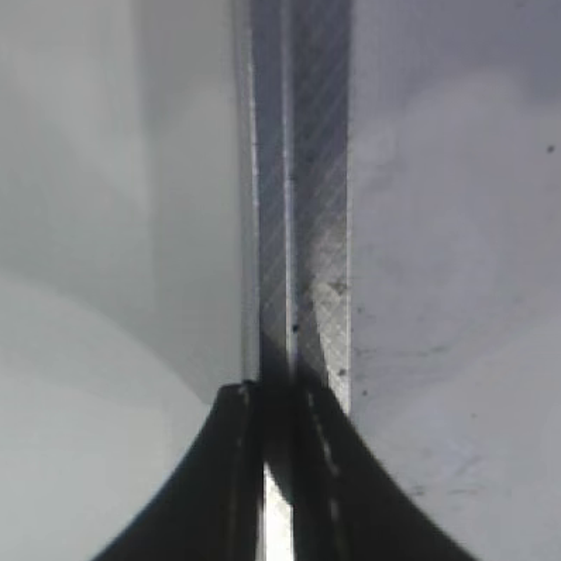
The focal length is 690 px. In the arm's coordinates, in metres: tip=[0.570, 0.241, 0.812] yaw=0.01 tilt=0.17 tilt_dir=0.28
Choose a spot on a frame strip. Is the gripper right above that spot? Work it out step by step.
Frame strip: at (305, 151)
Going straight down, the gripper lands at: (264, 409)
Gap right in the picture ≈ 0.006 m
Gap up in the picture ≈ 0.051 m
Picture right, in the arm's axes = (cos(yaw), sin(yaw)) = (cos(0.01), sin(0.01)) = (1.000, 0.010)
Picture up, in the arm's axes = (-sin(yaw), cos(yaw)) = (-0.010, 1.000)
Move = gap right × picture right + gap up × picture up = 0.006 × (1.000, 0.010) + 0.051 × (-0.010, 1.000) = (0.005, 0.051) m
New position = tip + move = (0.570, 0.241) + (0.005, 0.051) = (0.575, 0.292) m
Length of the move = √(0.005² + 0.051²) = 0.051 m
Lined up (within 0.02 m)? 0.051 ≥ 0.02, so no
